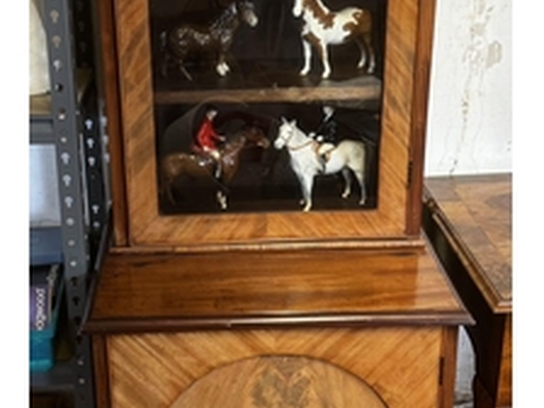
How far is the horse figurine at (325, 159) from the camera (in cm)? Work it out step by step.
Endpoints: (274, 147), (367, 147)
Physical size ≈ 12.6 cm
Size in pixels = 367 - 274 = 93 px
Focal length ≈ 950 px
Depth = focal length · physical size / size in pixels = 950 · 12.6 / 93 = 128.7 cm
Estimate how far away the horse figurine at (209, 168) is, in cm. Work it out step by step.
Endpoints: (159, 179), (269, 144)
Physical size ≈ 15.6 cm
Size in pixels = √((269 - 159)² + (179 - 144)²) = 115 px
Depth = focal length · physical size / size in pixels = 950 · 15.6 / 115 = 128.9 cm
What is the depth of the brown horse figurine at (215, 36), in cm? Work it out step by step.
Endpoints: (163, 64), (257, 23)
Physical size ≈ 13.4 cm
Size in pixels = √((257 - 163)² + (64 - 23)²) = 103 px
Depth = focal length · physical size / size in pixels = 950 · 13.4 / 103 = 123.6 cm
